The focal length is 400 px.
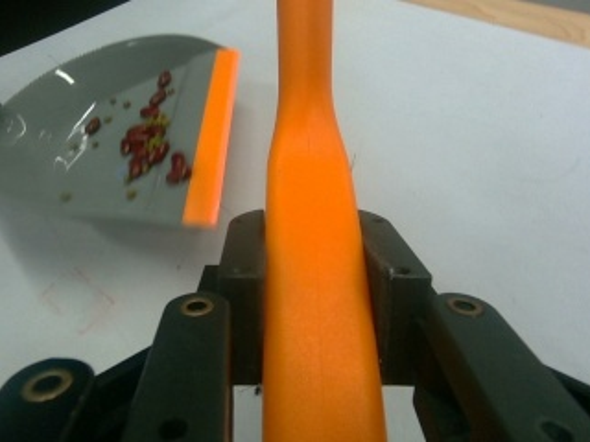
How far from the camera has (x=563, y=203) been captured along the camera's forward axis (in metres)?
0.232

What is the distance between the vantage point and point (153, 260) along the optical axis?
0.234 m

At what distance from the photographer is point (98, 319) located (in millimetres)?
212

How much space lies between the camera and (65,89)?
0.281 m

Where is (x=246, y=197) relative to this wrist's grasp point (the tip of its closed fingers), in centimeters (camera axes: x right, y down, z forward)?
(-3.4, -2.1, 14.7)

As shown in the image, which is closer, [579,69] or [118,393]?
[118,393]

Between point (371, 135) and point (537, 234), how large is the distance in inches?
4.72

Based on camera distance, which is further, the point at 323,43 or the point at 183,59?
the point at 183,59

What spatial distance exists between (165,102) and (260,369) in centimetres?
24.0

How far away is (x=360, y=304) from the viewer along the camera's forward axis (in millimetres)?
81

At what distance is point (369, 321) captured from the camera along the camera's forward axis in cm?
8.0

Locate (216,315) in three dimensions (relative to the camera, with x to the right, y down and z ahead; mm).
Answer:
(-13, 16, 67)

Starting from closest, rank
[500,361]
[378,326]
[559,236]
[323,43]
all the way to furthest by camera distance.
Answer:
[500,361] < [378,326] < [323,43] < [559,236]

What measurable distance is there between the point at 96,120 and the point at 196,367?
0.274 metres

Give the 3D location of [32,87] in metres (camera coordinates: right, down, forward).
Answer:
(-0.186, -0.095, 0.271)

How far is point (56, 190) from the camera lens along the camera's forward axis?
0.237 metres

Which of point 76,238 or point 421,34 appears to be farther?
point 421,34

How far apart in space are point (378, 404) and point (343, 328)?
0.046 feet

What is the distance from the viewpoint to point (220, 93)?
10.43 inches

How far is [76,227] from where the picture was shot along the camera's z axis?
25.7 cm

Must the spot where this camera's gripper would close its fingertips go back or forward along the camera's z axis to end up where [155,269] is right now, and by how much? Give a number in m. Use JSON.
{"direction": "forward", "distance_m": 0.116}

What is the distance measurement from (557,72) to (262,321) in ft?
1.090

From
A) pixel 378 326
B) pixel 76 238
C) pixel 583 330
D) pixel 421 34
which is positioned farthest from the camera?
pixel 421 34

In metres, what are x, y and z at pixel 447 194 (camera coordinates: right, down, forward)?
(0.090, -0.016, 0.244)

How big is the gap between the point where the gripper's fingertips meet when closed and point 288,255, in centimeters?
2.6

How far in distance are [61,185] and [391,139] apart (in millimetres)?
219

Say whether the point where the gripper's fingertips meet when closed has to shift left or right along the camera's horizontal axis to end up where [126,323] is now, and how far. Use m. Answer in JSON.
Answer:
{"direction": "left", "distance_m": 0.092}
